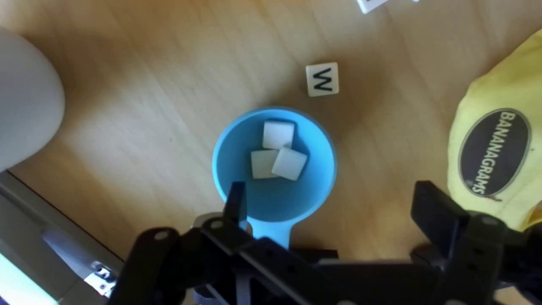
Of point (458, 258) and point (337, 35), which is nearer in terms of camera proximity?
point (458, 258)

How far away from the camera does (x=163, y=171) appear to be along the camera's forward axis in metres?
0.214

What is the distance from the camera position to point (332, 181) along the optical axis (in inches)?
6.95

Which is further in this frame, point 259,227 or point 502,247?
point 259,227

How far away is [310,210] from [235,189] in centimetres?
5.7

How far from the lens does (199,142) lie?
8.12 inches

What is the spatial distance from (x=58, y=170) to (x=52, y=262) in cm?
6.0

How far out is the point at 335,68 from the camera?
0.188 m

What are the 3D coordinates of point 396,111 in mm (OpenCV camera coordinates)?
(79, -27, 198)

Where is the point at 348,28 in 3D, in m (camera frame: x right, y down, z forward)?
(0.044, -0.074, 0.182)

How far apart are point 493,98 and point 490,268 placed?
4.82 inches

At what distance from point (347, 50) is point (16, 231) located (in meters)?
0.233

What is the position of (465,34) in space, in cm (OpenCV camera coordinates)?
(11.3, -7.0, 18.3)

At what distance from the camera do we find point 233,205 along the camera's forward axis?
0.430 feet

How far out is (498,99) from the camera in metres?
0.169

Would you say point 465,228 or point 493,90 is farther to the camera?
point 493,90

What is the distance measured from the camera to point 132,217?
0.226m

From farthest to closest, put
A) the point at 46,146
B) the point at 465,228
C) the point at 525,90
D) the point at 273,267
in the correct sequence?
the point at 46,146, the point at 525,90, the point at 465,228, the point at 273,267

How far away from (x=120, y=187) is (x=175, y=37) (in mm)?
110

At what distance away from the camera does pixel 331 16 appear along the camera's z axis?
0.180m

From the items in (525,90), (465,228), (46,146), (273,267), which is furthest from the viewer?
(46,146)

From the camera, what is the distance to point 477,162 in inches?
7.13

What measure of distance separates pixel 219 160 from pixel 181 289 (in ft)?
0.249
